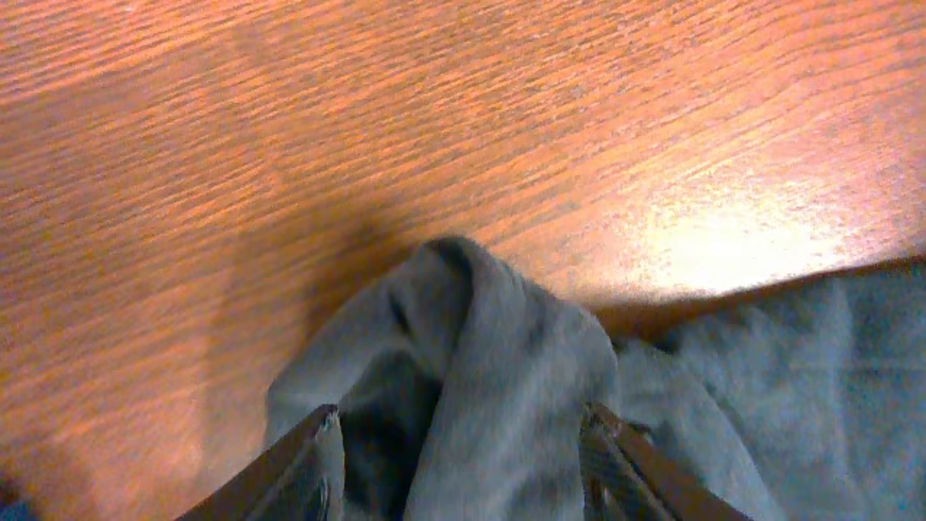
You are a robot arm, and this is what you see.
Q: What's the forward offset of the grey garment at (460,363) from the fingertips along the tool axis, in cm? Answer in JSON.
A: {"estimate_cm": 3.3}
